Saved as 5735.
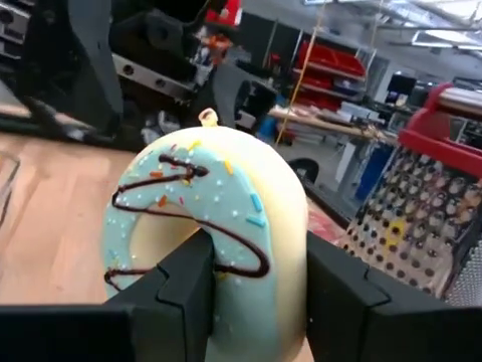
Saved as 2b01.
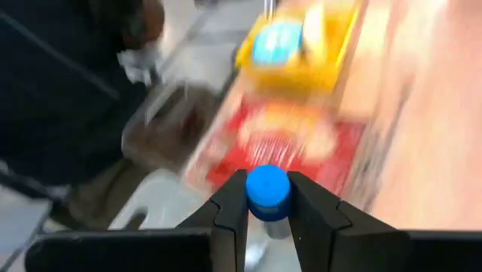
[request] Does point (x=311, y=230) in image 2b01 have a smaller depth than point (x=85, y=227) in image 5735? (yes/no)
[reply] Yes
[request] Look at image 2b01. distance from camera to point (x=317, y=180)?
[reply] About 23.4 cm
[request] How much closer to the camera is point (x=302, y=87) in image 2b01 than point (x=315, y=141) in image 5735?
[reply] 409.5 cm
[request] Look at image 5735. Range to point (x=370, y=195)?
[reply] About 37.5 cm
